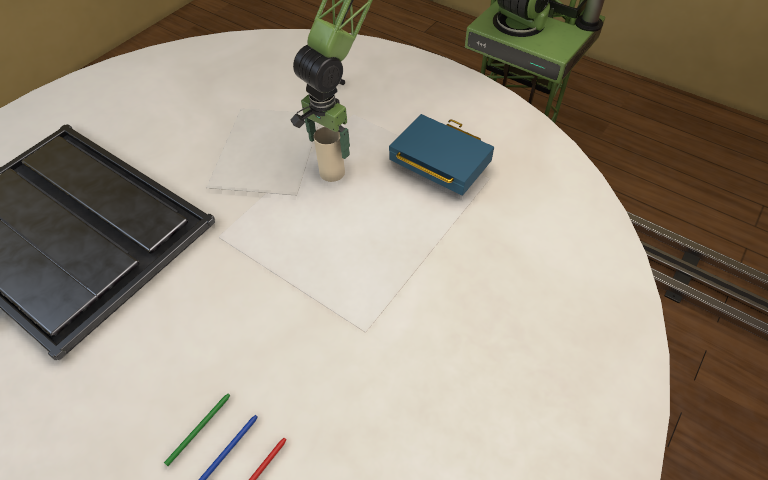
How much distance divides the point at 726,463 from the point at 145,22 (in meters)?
3.60

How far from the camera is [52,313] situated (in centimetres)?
125.4

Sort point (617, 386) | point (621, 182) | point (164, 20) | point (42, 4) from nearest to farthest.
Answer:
1. point (617, 386)
2. point (621, 182)
3. point (42, 4)
4. point (164, 20)

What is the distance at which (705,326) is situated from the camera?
6.745ft

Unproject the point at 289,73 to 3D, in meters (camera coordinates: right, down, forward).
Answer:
(-0.316, -0.557, 1.829)

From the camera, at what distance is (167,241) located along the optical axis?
4.620ft

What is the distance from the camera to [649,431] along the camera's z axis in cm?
110.5

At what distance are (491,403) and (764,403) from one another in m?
1.32

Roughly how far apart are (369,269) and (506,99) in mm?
767

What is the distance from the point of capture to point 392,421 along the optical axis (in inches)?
44.42

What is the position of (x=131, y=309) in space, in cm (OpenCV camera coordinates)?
(-60.1, 16.5, 130.0)

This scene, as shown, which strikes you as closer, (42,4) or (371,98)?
(371,98)

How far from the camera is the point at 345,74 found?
1819 millimetres

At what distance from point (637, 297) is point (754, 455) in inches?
37.85

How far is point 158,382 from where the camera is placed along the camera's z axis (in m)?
1.19

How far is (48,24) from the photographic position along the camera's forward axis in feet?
9.33

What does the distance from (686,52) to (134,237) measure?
2.70m

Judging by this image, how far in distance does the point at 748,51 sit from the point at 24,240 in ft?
9.87

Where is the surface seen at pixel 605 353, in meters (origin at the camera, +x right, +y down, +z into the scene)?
(0.490, 0.251, 1.208)

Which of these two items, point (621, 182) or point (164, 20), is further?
point (164, 20)

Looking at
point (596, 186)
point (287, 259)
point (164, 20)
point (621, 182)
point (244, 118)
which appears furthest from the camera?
point (164, 20)

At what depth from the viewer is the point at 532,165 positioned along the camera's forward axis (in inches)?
61.15

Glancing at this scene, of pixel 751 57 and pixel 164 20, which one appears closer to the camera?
pixel 751 57
